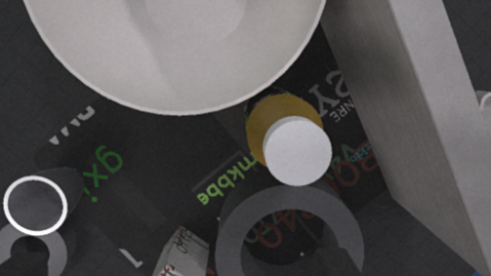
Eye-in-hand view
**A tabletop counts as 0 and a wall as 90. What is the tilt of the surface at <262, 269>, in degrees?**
90°

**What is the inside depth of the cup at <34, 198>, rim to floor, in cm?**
4.1 cm

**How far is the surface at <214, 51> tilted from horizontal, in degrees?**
55°

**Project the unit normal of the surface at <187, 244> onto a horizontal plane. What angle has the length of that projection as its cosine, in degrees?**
0°

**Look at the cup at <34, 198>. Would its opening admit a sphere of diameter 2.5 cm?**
yes

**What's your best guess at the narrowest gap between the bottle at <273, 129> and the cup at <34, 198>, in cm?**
14.2 cm

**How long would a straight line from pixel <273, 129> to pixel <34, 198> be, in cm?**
23.0 cm

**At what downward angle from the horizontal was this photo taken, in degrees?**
78°

